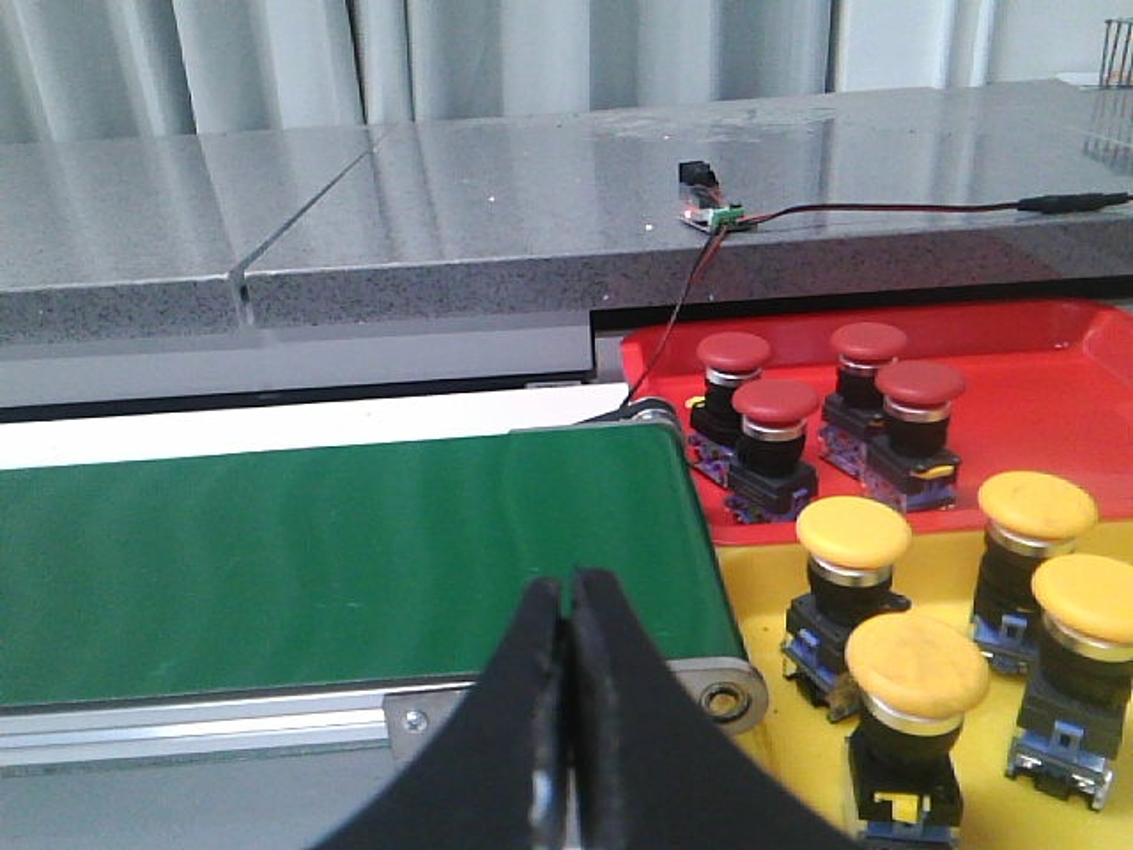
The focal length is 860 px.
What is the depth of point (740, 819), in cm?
6.4
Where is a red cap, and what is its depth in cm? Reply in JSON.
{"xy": [910, 381], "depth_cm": 39.2}
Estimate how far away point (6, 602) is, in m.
0.307
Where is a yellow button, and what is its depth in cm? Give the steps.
Pixel: (852, 532)
Edge pixels: (797, 533), (910, 533)
Size in pixels = 910 − 797 = 113 px
True size ≈ 3.7 cm
Distance from the camera = focal length × true size ÷ size in pixels = 860 × 3.7 ÷ 113 = 28.2 cm
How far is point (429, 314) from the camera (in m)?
0.559
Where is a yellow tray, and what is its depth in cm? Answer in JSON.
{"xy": [797, 744], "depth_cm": 31.0}
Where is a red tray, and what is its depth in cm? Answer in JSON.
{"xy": [1045, 406], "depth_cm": 51.6}
